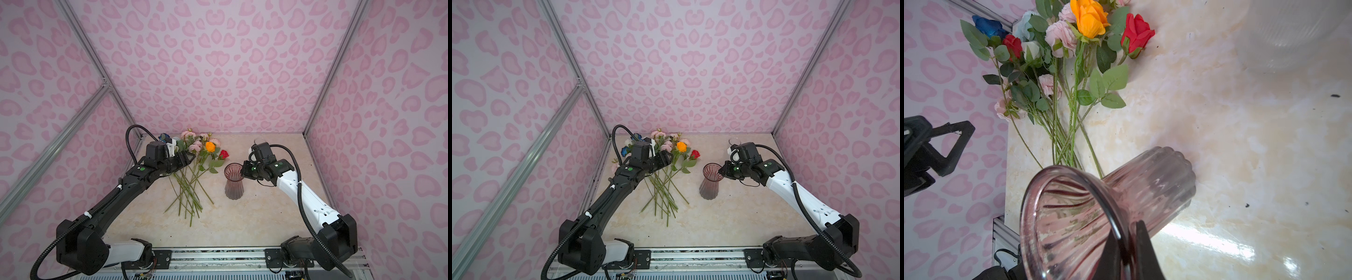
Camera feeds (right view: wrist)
Prompt: Distance to the dark blue bloom seen at (989,26) exceeds distance to the spot at pixel (1170,102) by how much? [millimeters] Tell me briefly.
Response: Looks like 85 mm.

Prompt: The spot at pixel (1021,104) or the spot at pixel (958,170), farther from camera? Tell me briefly.
Response: I'd go with the spot at pixel (958,170).

Prompt: Tell me the distance from the camera to the spot at pixel (1054,118). [millimeters] Tell me briefly.
Response: Its depth is about 404 mm.

Prompt: For this image, determine the depth of the spot at pixel (1293,193). [millimeters] Tell me briefly.
Response: Maybe 194 mm.

Prompt: The dark blue bloom seen at (989,26) to the spot at pixel (1170,102), how far? [millimeters] Tell me briefly.
Response: Looks like 442 mm.

Prompt: depth from camera for the spot at pixel (1179,244)
[millimeters] Tell me briefly.
Response: Roughly 263 mm from the viewpoint.

